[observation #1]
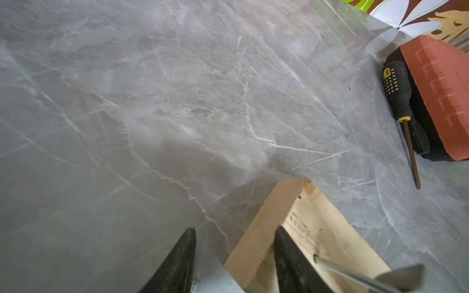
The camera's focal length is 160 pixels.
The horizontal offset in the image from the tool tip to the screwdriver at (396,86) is 25.8 centimeters right.
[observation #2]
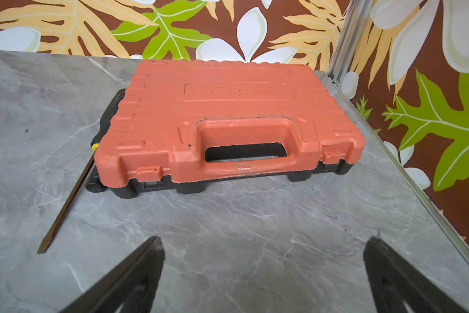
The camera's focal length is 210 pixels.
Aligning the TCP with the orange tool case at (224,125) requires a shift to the left.
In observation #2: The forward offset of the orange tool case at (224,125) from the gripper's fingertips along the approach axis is 13.3 centimeters.
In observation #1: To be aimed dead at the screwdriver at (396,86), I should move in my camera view up.
